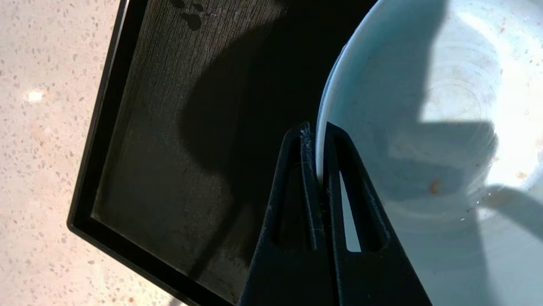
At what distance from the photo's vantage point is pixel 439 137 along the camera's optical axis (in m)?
0.16

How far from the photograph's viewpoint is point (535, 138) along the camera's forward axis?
14.8 centimetres

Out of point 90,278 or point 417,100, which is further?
point 90,278

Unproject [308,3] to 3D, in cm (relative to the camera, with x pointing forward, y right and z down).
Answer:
(17.7, 1.7, -7.0)

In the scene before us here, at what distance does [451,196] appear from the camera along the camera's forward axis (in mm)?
164

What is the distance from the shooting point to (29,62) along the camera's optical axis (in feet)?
0.79

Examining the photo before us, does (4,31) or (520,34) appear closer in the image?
(520,34)

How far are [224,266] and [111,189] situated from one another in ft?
0.27

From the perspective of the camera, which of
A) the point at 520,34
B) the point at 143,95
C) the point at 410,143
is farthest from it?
the point at 143,95

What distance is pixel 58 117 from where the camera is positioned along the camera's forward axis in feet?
0.79

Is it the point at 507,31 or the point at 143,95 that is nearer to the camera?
the point at 507,31

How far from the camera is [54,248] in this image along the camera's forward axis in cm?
26.7

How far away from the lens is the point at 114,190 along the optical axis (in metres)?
0.23

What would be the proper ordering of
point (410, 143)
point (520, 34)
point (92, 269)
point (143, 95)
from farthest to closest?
point (92, 269) → point (143, 95) → point (410, 143) → point (520, 34)

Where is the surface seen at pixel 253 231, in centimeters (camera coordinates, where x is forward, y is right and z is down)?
(20.9, -1.0, 4.3)

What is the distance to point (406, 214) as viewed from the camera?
16.7cm

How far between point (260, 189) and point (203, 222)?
0.04 meters

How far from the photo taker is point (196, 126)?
20.8cm

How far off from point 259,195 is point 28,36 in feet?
0.57

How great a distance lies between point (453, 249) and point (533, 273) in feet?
0.10

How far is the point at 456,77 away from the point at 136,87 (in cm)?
16.3

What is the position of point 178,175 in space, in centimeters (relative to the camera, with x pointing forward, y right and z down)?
(21.8, -5.3, 1.3)

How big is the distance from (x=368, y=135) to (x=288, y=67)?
0.172 ft
